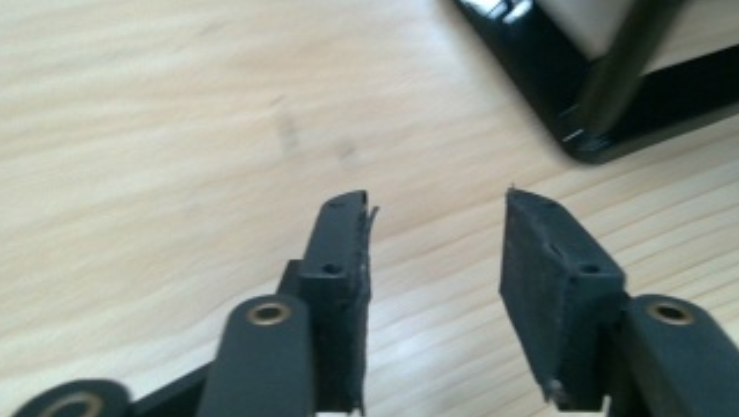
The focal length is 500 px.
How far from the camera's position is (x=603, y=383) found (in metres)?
0.077

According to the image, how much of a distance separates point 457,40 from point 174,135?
0.137 m

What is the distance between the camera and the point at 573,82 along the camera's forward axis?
210mm

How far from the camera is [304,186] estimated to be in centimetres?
19.7

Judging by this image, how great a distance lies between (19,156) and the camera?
0.665 ft

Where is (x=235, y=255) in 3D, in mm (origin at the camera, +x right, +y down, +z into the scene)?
(-48, 17, 181)

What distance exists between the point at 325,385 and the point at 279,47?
0.191 m

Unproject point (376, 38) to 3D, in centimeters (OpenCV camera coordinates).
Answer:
(0.4, -8.2, 24.1)

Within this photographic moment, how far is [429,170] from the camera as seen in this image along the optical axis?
20.2cm

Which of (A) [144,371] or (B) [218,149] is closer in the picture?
(A) [144,371]

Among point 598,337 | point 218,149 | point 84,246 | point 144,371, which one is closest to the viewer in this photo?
point 598,337

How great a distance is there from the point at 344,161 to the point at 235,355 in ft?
0.476

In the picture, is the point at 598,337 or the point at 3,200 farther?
the point at 3,200

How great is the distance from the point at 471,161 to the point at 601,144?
0.167ft

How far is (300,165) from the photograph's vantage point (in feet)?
0.662

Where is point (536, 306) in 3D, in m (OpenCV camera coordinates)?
(0.029, 0.017, 0.088)

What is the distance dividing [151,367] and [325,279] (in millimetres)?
114

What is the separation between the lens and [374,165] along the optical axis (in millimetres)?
202

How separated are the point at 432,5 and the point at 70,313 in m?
0.208

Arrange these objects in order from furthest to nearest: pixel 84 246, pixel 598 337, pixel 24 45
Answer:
pixel 24 45, pixel 84 246, pixel 598 337

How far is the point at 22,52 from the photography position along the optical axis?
23.2 cm

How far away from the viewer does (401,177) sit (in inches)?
7.86

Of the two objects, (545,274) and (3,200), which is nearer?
(545,274)
